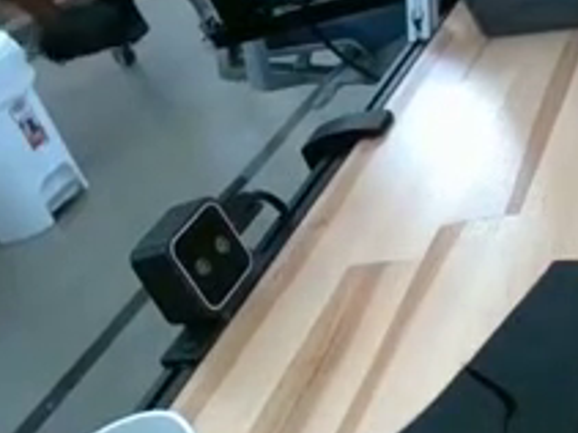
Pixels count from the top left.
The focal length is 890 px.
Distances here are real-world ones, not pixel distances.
Calculate the distance from point 256,352 to point 332,335. Answer: 40 mm.
Give me the range from the camera to point 562,102. Answer: 505 mm.
the depth at point 12,174? Answer: 3110 mm.
Would you say point 64,135 or point 86,245 is farther from the camera? Answer: Point 64,135.
At what distance from the camera does point 256,352 appear? Answer: 434 mm.
Looking at this photo, what's the depth of point 332,335? Answer: 416 mm.
What depth does the camera see point 475,269 at? Answer: 406 mm.
